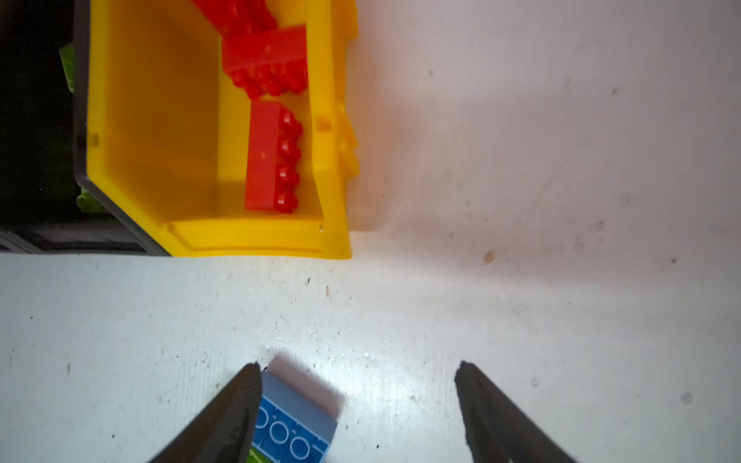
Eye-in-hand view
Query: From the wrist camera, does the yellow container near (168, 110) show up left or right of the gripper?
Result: left
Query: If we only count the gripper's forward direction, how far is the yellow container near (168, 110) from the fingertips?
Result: 4.4 in
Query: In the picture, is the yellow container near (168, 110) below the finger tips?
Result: no
